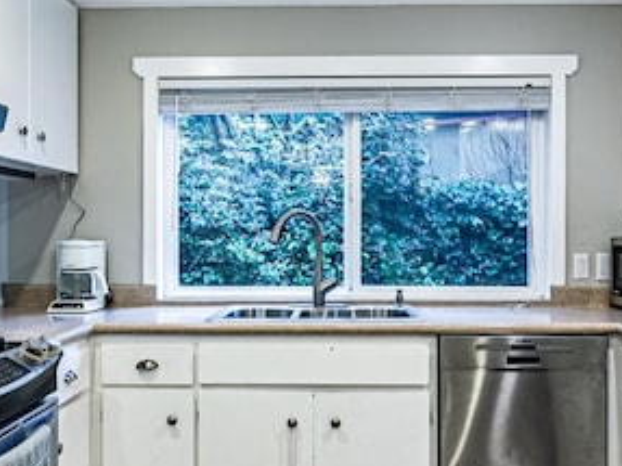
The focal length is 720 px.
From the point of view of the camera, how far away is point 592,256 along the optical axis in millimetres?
3128

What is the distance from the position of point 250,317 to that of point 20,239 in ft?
3.55

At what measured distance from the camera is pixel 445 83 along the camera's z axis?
316 cm

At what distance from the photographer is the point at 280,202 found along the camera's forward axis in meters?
3.28

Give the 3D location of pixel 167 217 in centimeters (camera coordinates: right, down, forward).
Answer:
(-65, -7, 327)

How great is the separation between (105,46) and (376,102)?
1224mm

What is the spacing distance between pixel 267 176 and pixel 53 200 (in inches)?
37.7

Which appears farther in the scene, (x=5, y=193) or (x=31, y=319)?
(x=5, y=193)

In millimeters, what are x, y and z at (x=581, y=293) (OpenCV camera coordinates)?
(1195, 269, 3130)

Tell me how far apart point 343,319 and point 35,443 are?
1243 millimetres

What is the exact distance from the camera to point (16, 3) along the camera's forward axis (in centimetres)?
255

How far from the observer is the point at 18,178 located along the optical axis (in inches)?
126

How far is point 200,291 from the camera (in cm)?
327

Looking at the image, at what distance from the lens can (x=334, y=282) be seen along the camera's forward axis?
3068mm

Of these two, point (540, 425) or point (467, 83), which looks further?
point (467, 83)

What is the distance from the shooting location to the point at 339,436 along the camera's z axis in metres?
2.54

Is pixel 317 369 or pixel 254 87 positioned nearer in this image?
pixel 317 369

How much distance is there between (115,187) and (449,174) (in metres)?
1.50

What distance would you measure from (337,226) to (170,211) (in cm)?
76

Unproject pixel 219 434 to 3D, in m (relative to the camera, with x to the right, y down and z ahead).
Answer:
(-0.32, 0.72, 2.56)

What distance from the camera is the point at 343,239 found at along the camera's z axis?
129 inches
